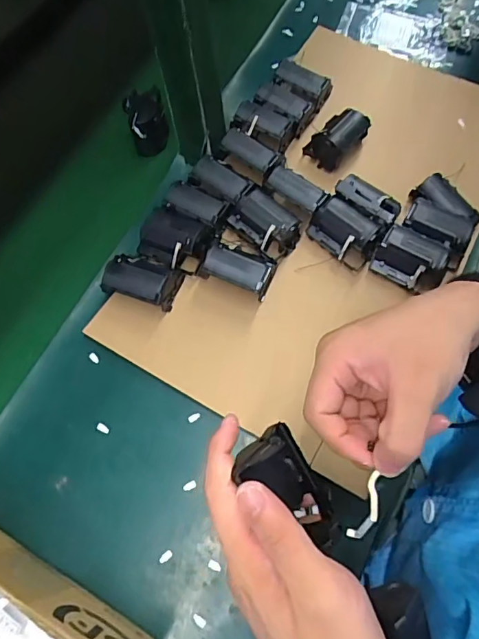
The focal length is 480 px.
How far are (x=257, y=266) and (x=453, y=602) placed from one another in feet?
0.989

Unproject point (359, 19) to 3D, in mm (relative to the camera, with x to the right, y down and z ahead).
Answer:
(170, -427, 640)

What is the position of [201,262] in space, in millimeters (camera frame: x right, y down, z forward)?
(-38, -59, 490)

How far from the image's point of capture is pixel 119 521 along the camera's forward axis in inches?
16.86

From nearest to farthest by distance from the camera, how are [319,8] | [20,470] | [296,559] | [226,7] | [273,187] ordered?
[296,559] → [20,470] → [273,187] → [319,8] → [226,7]

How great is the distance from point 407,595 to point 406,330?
15.7 cm

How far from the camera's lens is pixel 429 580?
37.7cm

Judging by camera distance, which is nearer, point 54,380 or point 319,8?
point 54,380

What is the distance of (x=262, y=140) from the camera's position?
0.529m

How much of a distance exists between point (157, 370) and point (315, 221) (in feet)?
0.716

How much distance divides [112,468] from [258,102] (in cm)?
41.4

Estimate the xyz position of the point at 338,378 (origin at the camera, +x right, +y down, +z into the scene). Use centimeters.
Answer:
(6.0, 3.5, 29.5)

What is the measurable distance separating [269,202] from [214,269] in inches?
3.71

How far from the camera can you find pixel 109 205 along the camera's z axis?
632 millimetres

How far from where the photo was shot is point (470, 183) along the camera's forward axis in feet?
2.621

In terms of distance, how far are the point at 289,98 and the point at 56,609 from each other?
518 mm

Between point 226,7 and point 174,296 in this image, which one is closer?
point 174,296

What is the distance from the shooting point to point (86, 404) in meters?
0.464

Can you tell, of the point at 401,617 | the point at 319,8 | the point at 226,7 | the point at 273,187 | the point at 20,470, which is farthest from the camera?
the point at 226,7

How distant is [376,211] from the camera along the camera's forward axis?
1.554 feet

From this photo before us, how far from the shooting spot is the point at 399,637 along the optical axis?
0.287m

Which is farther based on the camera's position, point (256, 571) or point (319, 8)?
point (319, 8)

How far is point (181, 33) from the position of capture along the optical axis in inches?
15.45
